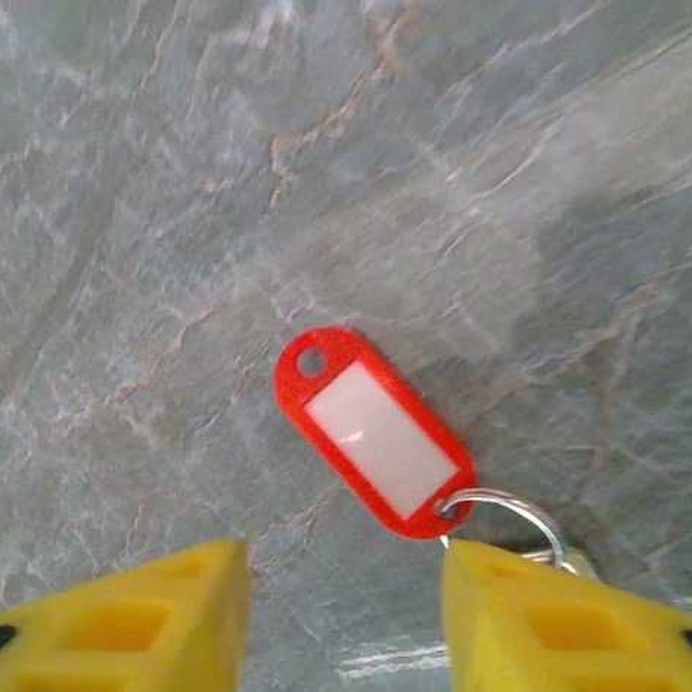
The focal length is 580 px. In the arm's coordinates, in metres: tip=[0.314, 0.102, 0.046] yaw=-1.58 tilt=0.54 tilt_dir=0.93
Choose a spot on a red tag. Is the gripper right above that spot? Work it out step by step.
Red tag: pixel (393, 450)
Where the gripper would land: (396, 514)
Offset right in the picture ≈ -0.002 m
Offset up in the picture ≈ 0.012 m
Picture right, in the arm's axes = (cos(yaw), sin(yaw)) = (cos(-1.58), sin(-1.58)) = (-0.009, -1.000)
Picture up, in the arm's axes = (-sin(yaw), cos(yaw)) = (1.000, -0.009)
Move = offset right × picture right + offset up × picture up = -0.002 × (-0.009, -1.000) + 0.012 × (1.000, -0.009) = (0.012, 0.002) m
Goal = tip + move = (0.314, 0.102) + (0.012, 0.002) = (0.326, 0.104) m
Distance to move = √(0.012² + 0.002²) = 0.012 m
Lined up (within 0.02 m)? 0.012 < 0.02, so yes
